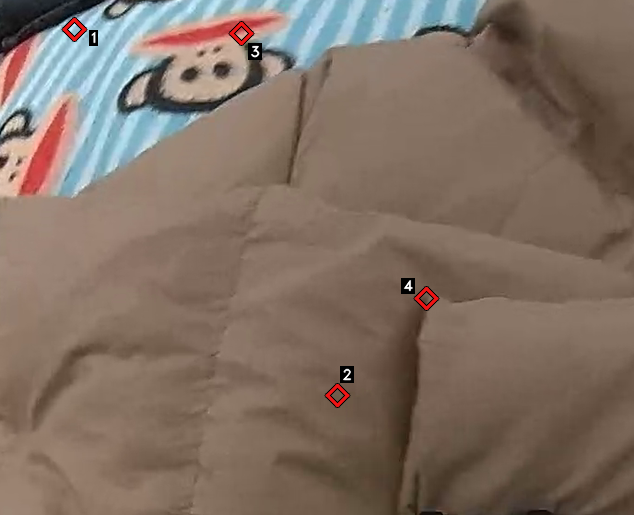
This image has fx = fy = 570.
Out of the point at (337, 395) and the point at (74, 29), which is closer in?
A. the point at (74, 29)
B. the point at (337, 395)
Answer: B
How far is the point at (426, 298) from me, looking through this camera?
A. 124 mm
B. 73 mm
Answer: A
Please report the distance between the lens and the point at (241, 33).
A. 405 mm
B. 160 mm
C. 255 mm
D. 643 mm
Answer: C
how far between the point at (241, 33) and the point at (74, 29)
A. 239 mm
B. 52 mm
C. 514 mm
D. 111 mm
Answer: D
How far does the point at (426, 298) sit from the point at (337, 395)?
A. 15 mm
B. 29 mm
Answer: B
